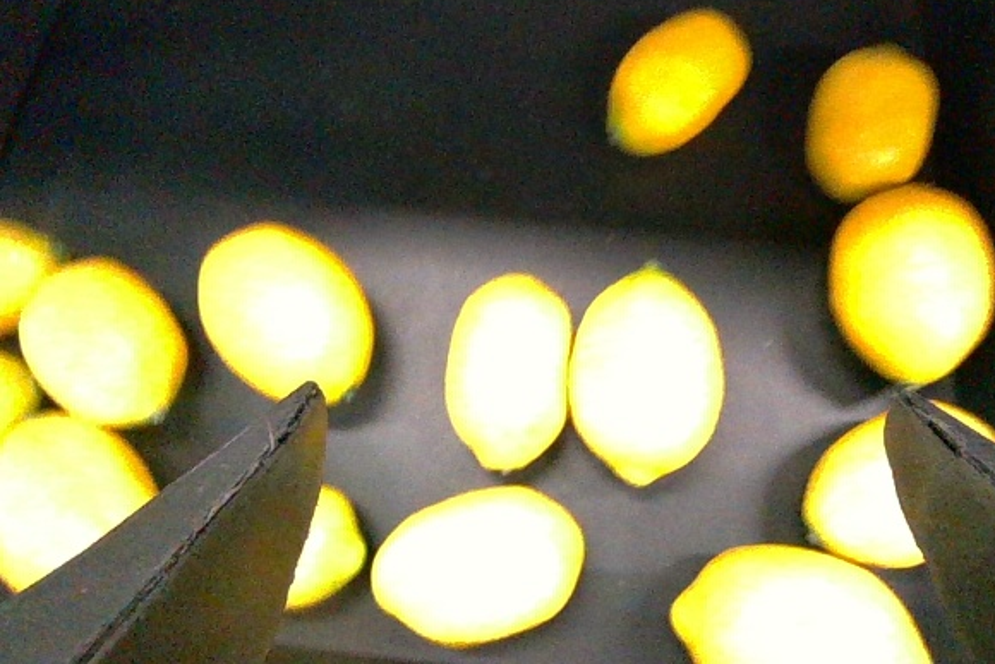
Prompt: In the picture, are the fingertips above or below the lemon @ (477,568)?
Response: above

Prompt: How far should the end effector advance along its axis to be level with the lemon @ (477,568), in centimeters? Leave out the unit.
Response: 7.7

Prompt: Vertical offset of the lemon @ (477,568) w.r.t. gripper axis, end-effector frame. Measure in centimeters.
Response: down by 14.4

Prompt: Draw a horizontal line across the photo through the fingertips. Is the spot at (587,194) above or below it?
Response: above

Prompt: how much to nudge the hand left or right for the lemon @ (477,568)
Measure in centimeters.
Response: left by 3.3

